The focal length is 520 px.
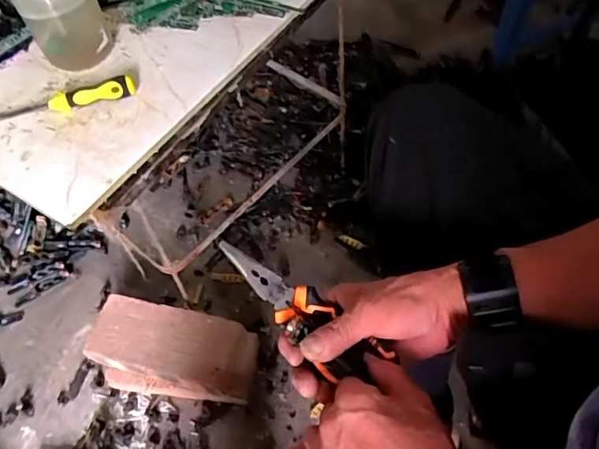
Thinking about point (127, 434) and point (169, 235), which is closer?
point (127, 434)

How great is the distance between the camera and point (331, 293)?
404mm

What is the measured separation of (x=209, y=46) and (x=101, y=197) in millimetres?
208

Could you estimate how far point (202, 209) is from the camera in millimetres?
960

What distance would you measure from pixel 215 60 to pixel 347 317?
0.320m

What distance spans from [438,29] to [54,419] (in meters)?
0.995

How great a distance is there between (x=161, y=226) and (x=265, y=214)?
0.631 feet

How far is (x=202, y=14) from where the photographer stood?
583mm

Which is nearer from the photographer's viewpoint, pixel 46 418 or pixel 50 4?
pixel 50 4

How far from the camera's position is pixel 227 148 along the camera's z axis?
3.339 feet

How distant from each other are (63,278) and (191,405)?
1.057 feet

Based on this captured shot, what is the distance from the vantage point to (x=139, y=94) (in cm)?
52.8

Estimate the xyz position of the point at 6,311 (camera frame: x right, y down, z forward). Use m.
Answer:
(-0.484, 0.144, 0.865)

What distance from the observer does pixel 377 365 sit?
1.217 ft

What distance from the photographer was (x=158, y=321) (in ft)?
2.480

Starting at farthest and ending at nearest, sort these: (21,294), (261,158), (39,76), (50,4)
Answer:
1. (261,158)
2. (21,294)
3. (39,76)
4. (50,4)

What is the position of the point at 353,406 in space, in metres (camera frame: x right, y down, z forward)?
(0.033, 0.111, 0.319)

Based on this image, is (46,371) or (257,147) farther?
(257,147)

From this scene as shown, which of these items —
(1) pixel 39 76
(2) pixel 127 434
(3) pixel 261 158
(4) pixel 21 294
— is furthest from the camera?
(3) pixel 261 158

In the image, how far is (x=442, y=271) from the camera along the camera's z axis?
38.9 centimetres

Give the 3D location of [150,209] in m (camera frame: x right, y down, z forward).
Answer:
(-0.275, -0.027, 0.969)

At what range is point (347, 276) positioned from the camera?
89.3 centimetres

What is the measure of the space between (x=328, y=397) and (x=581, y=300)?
0.603 ft
